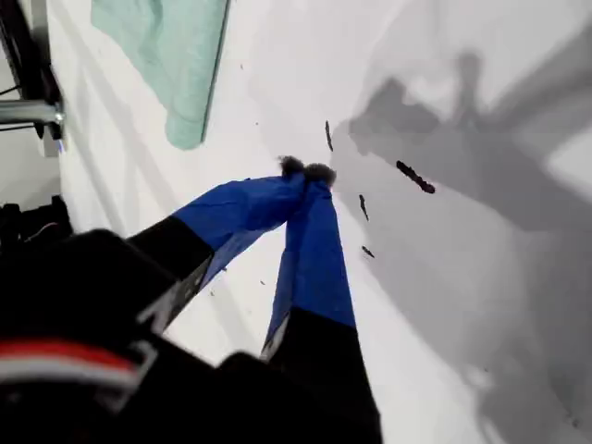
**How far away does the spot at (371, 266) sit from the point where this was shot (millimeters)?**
Around 154 mm.

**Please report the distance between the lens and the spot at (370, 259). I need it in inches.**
Around 6.0 in.

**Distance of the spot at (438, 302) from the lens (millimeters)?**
Around 135 mm.

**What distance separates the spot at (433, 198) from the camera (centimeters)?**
Around 12.5 cm.

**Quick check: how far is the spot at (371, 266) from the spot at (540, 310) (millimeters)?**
Around 56 mm.

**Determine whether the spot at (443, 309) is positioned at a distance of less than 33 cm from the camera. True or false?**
True.

